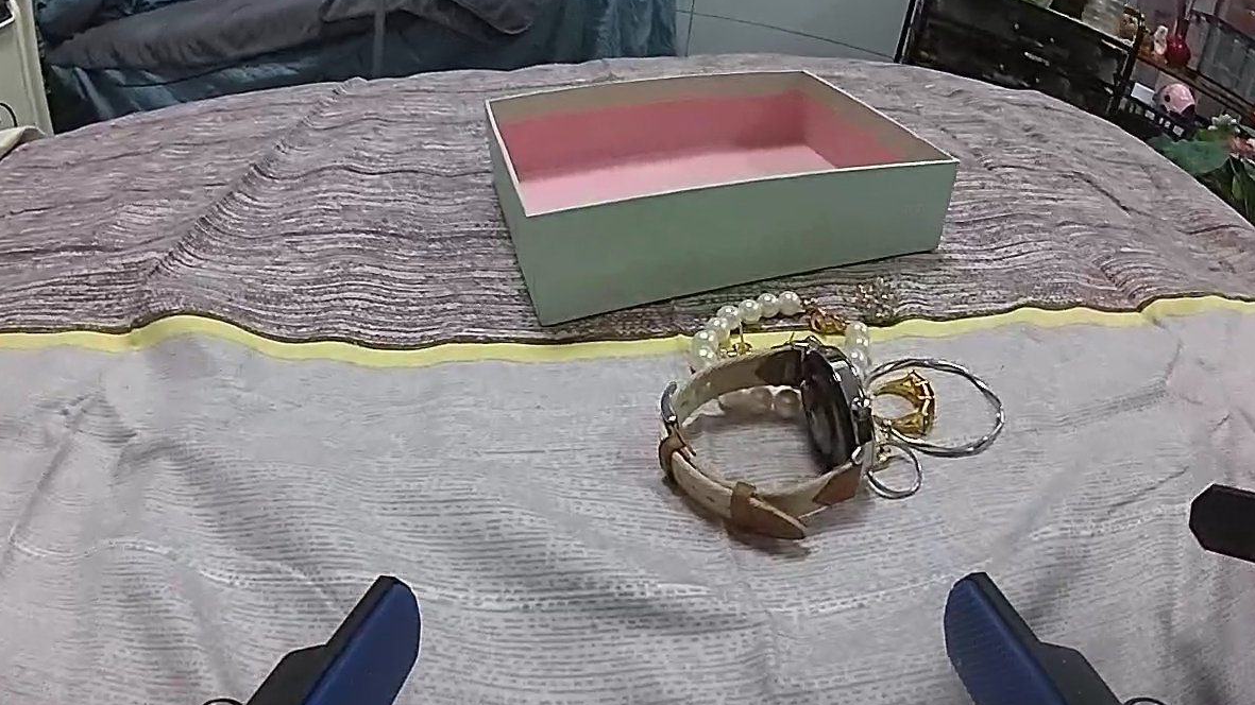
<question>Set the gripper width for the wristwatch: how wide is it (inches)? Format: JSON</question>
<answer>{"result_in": 2.4}</answer>
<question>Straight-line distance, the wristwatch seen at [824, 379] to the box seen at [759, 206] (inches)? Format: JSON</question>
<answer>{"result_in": 3.7}</answer>
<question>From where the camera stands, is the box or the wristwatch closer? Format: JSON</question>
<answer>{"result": "wristwatch"}</answer>
